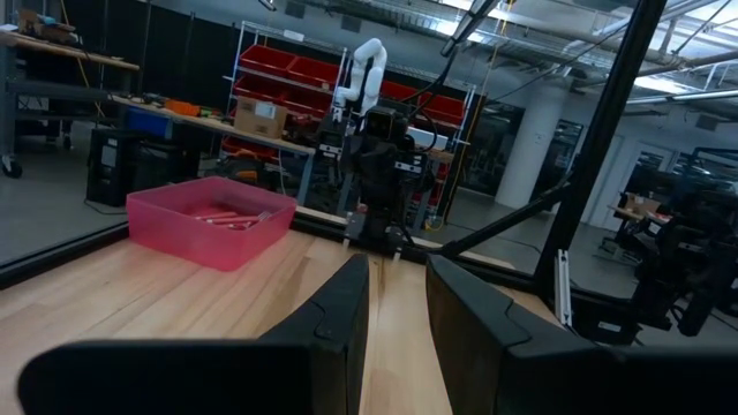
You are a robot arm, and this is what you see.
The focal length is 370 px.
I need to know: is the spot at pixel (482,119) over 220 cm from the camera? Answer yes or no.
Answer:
yes
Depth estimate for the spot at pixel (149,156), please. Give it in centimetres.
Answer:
261.3 cm.
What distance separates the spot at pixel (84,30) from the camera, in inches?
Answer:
Close to 151.6 in.
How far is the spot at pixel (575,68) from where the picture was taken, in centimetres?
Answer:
The depth is 466.1 cm.
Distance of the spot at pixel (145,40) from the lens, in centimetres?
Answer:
The camera is 398.8 cm from the spot at pixel (145,40).
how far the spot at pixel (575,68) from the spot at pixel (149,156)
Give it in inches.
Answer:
Just about 190.1 in.
